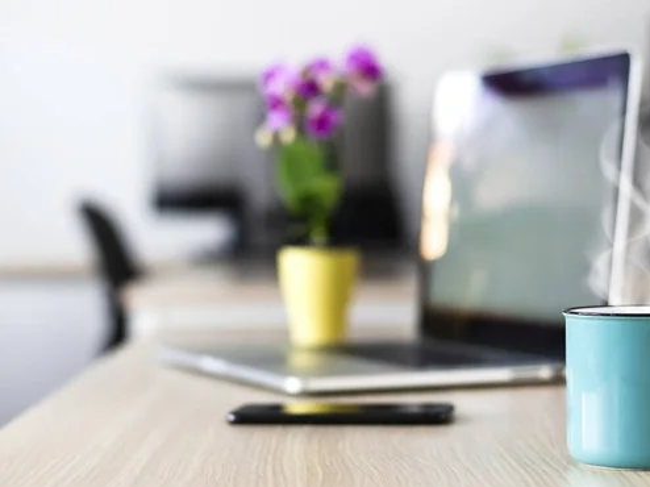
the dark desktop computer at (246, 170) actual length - 47 centimetres
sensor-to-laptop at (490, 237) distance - 153 centimetres
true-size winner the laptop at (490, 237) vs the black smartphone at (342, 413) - the laptop
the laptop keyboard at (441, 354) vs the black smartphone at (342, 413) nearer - the black smartphone
